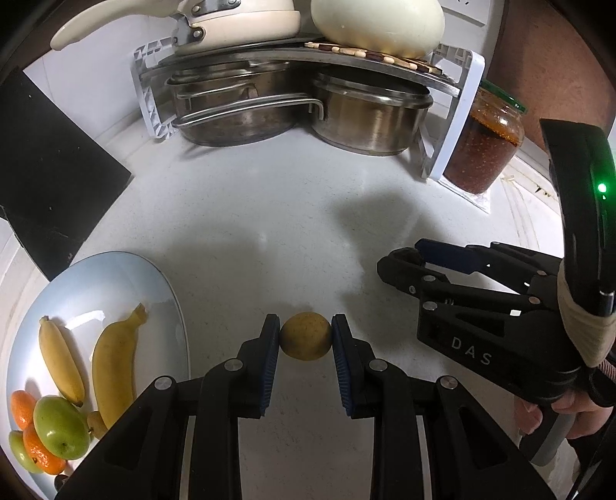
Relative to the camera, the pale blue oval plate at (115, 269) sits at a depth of 14.7 cm.
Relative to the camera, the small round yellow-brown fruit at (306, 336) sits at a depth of 10.8 cm.
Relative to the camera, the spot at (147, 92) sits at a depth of 20.8 cm.
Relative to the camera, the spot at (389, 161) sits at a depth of 26.5 cm.
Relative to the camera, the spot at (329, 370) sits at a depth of 13.9 cm.
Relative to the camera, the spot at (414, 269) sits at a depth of 13.2 cm.
